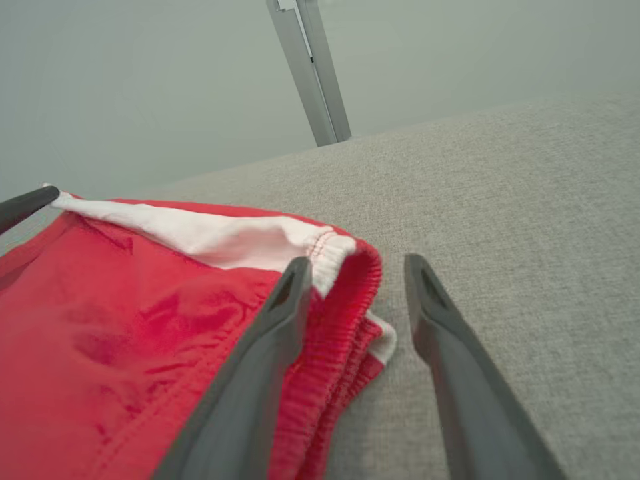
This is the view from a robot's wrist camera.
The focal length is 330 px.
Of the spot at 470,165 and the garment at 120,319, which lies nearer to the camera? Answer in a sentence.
It's the garment at 120,319.
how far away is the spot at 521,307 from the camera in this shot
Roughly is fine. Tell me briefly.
121 mm or so.
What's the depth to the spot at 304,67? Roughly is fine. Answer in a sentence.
The camera is 553 mm from the spot at 304,67.
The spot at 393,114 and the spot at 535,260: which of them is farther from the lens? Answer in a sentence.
The spot at 393,114 is further.
